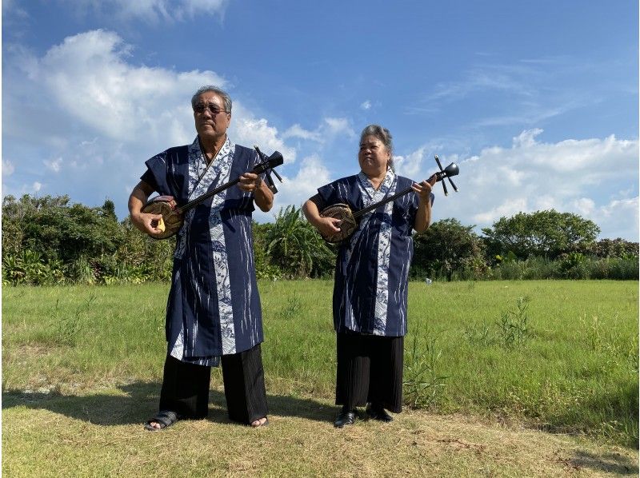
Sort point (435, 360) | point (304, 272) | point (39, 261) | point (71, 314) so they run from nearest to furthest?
1. point (435, 360)
2. point (71, 314)
3. point (39, 261)
4. point (304, 272)

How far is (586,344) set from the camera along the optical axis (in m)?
5.35

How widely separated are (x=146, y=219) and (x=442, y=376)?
2.47m

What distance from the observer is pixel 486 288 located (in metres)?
12.8

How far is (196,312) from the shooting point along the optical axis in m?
3.27

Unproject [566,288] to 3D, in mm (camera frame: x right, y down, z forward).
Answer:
(5949, 1209, 12516)

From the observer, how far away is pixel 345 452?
2889 millimetres

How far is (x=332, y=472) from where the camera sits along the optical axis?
8.74ft

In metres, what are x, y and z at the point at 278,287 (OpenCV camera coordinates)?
(-0.95, 1.12, 11.95)

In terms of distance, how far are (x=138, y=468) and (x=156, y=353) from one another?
2626 mm

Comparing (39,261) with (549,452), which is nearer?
(549,452)

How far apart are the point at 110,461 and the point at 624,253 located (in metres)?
24.7

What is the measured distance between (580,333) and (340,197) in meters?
3.86

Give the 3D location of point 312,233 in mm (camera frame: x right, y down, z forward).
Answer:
(-250, -171, 17047)

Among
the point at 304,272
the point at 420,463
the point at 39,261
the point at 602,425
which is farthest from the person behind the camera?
the point at 304,272

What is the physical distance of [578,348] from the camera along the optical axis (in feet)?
16.6

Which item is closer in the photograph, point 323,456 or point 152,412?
point 323,456

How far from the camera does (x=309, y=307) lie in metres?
8.25

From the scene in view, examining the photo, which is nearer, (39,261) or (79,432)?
(79,432)

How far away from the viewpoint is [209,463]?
276 cm

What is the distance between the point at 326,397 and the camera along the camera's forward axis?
13.6ft

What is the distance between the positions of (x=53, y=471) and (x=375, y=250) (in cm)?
218

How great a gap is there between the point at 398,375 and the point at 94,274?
36.7 ft
